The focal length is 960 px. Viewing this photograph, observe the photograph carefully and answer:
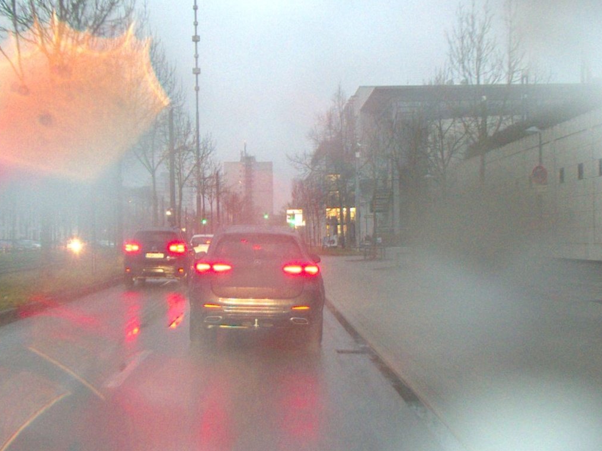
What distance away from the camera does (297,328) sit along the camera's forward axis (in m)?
12.3

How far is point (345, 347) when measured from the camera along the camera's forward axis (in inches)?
486

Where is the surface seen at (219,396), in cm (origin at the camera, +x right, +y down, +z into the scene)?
(-103, 206, 1210)

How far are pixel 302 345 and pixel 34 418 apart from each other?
511cm

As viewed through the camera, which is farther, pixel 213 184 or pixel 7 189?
pixel 7 189

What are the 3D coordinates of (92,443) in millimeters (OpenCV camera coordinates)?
(-1532, 1521, 6985)

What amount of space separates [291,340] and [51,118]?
14867 mm

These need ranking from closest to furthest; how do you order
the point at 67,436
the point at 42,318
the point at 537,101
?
the point at 67,436 < the point at 42,318 < the point at 537,101

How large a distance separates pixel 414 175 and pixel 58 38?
17539mm

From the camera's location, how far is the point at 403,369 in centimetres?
1095

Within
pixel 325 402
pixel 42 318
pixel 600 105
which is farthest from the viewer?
pixel 600 105

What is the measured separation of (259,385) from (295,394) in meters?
0.48

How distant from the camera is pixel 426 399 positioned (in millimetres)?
8871

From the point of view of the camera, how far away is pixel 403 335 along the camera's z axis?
1421 centimetres

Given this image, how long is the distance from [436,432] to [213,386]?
5343 millimetres

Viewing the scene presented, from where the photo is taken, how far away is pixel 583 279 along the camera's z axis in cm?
2525

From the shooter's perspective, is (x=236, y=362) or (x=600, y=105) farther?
(x=600, y=105)

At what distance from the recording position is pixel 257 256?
12391mm

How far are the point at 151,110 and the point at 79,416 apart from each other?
31141 mm

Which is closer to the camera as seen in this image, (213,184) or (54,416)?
(54,416)

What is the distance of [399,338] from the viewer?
13809 millimetres

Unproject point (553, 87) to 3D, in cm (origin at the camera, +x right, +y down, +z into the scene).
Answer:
(823, -429, 3143)

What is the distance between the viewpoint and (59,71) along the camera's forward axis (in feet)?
77.7
